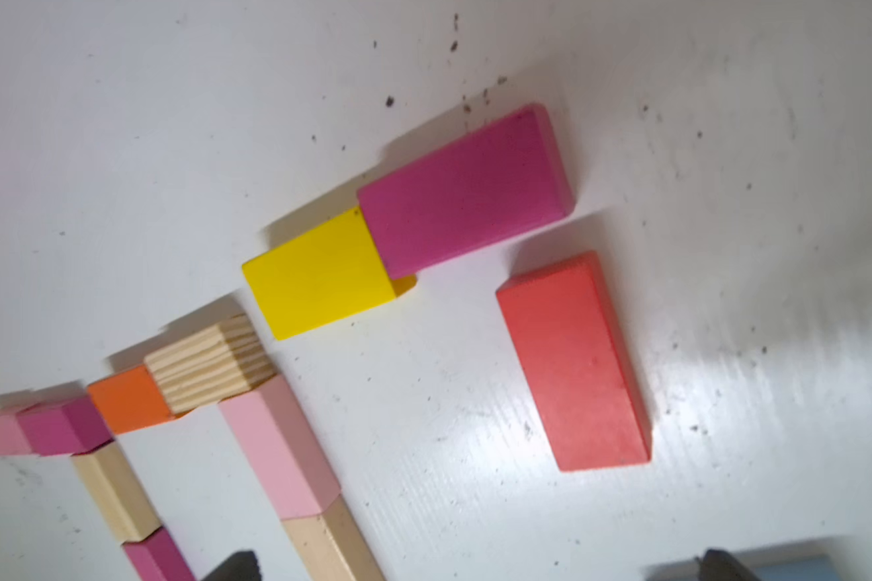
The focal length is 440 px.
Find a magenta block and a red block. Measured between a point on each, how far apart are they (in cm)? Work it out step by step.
Magenta block: at (488, 188), depth ≈ 12.3 cm
Red block: at (554, 303), depth ≈ 12.7 cm
Offset across the image ≈ 3.5 cm
Depth offset = 12.7 − 12.3 = 0.4 cm
Distance = √(offset across the image² + depth offset²) = √(3.5² + 0.4²) = 3.5 cm
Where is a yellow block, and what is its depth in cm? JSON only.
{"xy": [321, 278], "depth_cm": 15.1}
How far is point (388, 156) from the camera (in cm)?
14.5
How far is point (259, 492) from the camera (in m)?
0.225
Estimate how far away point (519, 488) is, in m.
0.169
